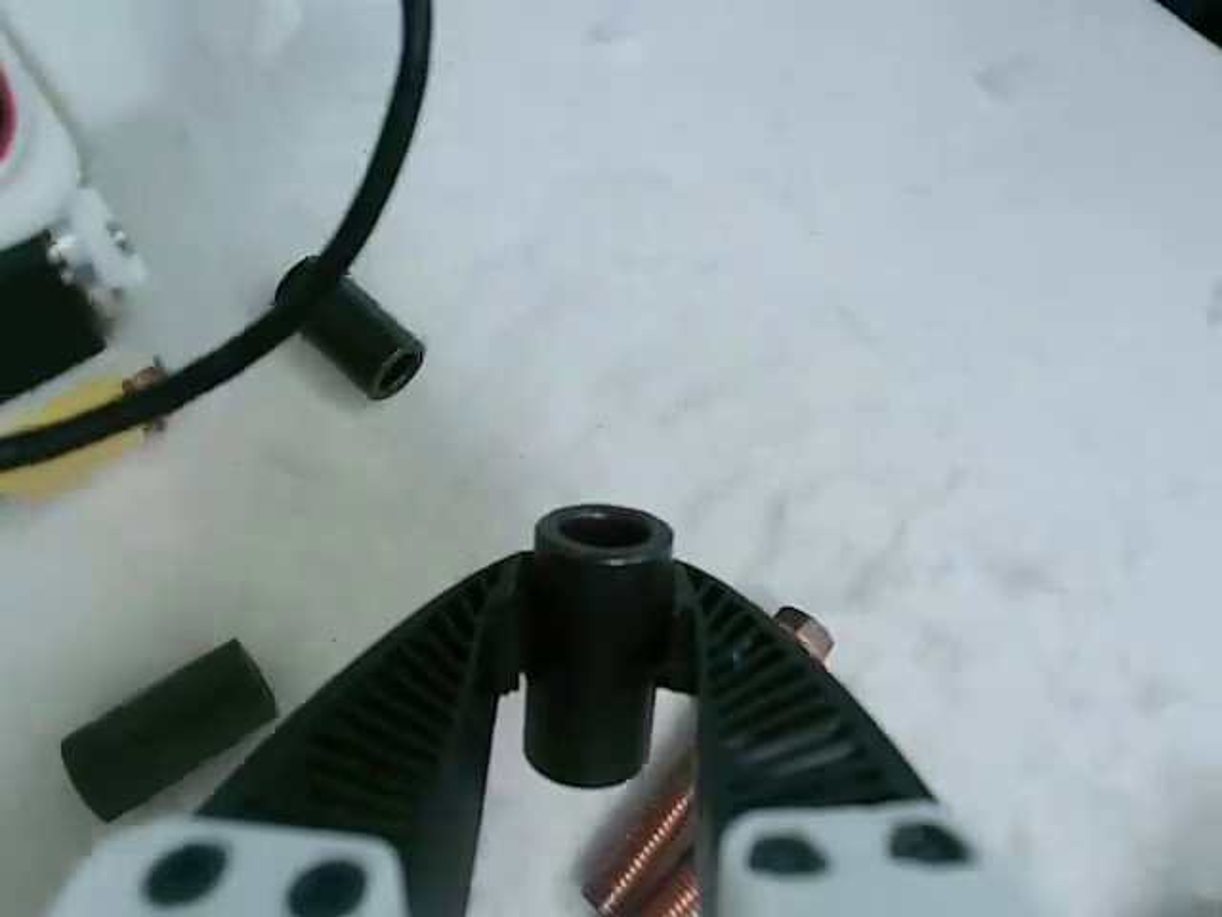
The span of the upright black sleeve along its longest direction is 4.3 cm.
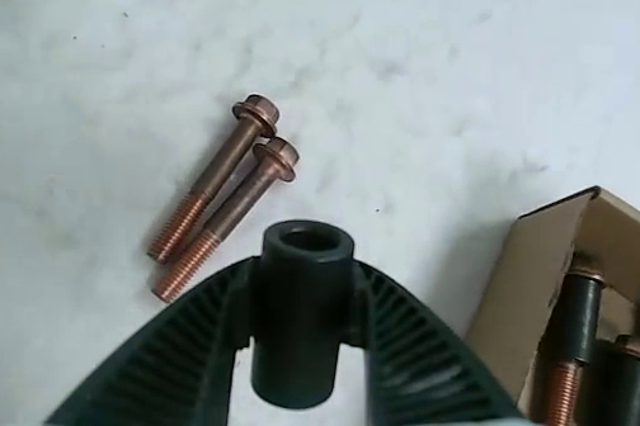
The span of the held sleeve along its longest direction is 4.2 cm.
